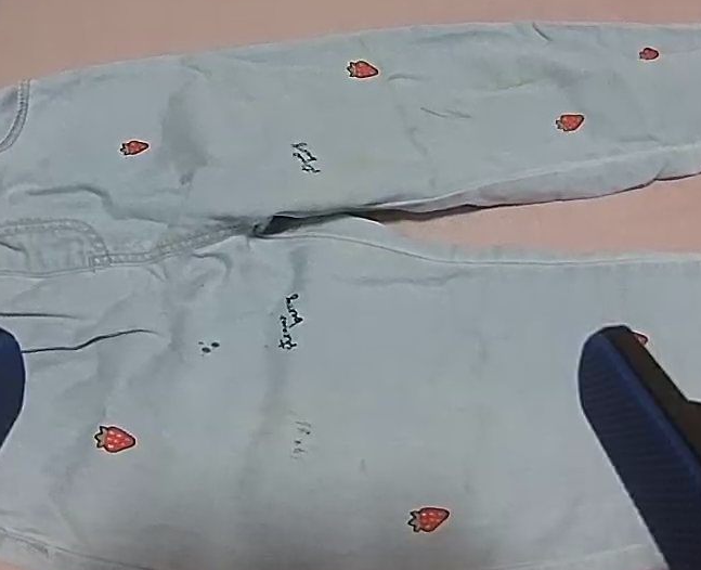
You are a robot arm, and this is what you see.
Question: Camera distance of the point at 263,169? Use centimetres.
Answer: 38.2 centimetres

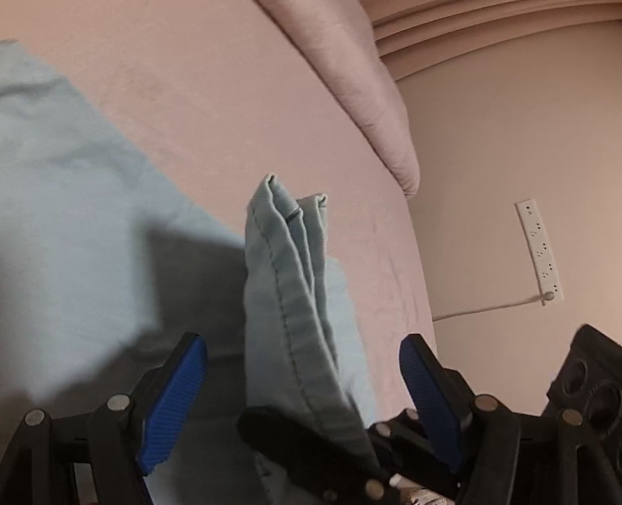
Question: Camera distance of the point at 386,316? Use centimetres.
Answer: 44.7 centimetres

